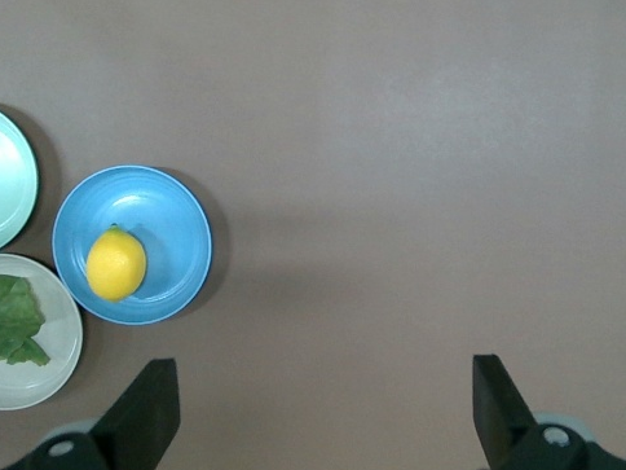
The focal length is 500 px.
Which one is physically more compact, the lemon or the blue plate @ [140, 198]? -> The lemon
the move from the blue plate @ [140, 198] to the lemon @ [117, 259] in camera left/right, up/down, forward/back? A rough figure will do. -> Left by 0 inches; down by 3 inches; back by 2 inches
